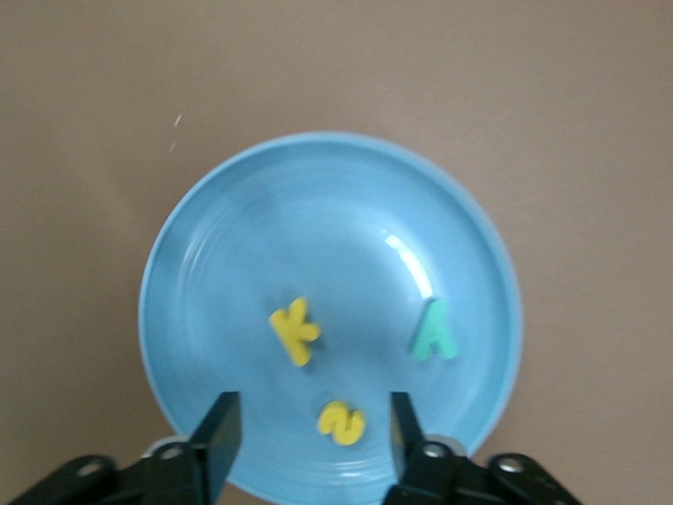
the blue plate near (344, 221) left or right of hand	right
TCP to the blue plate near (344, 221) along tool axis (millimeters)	69
